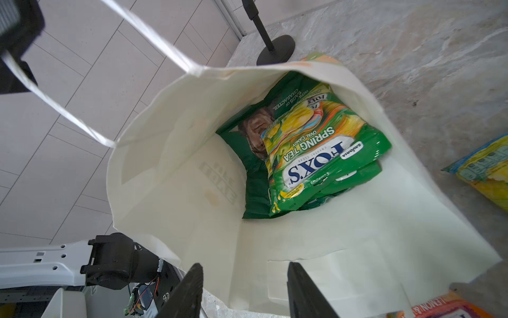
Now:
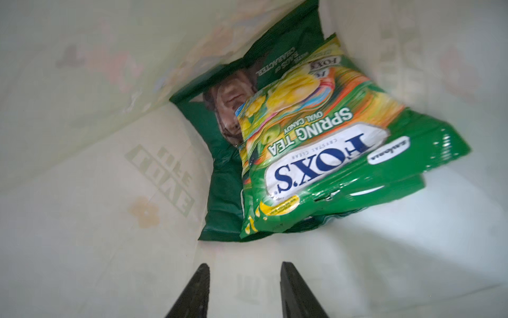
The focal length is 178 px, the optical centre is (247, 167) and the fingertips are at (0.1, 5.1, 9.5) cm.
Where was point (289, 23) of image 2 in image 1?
[292, 75]
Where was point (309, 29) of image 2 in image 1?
[306, 76]
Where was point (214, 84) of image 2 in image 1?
[245, 119]
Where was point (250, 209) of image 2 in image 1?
[274, 197]
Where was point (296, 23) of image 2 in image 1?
[297, 74]
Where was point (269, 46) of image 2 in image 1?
[280, 90]
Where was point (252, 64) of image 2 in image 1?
[270, 103]
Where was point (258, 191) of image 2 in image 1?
[279, 184]
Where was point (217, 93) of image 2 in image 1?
[247, 124]
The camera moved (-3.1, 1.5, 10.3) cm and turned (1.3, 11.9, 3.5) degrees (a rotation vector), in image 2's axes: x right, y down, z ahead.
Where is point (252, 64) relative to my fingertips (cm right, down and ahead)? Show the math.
Match in image 1: (270, 103)
Lens distortion: small
Without the rotation = (270, 103) rotated by (-1.3, -11.9, -3.5) degrees = (229, 108)
Disparity in y = 108 − 64 = 44 px
Pixels from centre = 108 − 167 = -59 px
Depth = (focal length × move down − pixels from centre × move ahead) / disparity = (178 × 1.5 − (-59) × 10.3) / 44 = (267 − (-607.7)) / 44 = 874.7 / 44 = 19.9 cm
Right of the camera ≈ 0.6 cm
Down from the camera ≈ -10.7 cm
Offset = (right, down, depth) − fingertips = (0.6, -10.7, 19.9) − (0.1, 5.1, 9.5) = (0.5, -15.8, 10.4) cm
Between the fingers? no
